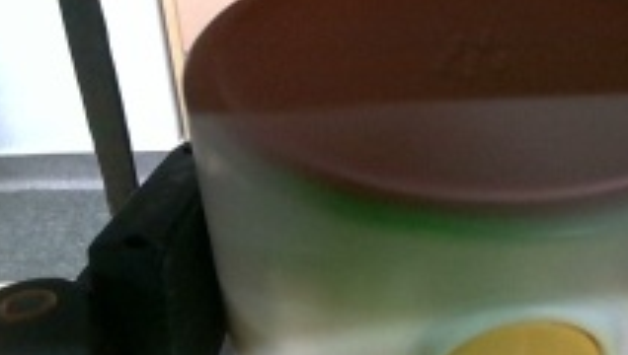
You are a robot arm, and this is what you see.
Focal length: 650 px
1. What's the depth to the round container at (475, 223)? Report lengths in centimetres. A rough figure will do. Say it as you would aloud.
six centimetres
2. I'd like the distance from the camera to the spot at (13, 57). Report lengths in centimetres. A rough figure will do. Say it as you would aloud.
one hundred fifty centimetres
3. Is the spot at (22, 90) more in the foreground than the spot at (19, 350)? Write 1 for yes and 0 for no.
0
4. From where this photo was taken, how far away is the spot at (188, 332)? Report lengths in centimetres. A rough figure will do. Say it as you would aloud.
eight centimetres
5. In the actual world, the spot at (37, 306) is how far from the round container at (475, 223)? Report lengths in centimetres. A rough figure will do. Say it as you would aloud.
five centimetres
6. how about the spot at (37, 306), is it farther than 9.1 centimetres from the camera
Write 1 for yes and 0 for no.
0
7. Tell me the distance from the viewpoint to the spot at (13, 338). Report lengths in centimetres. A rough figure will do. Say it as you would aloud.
seven centimetres
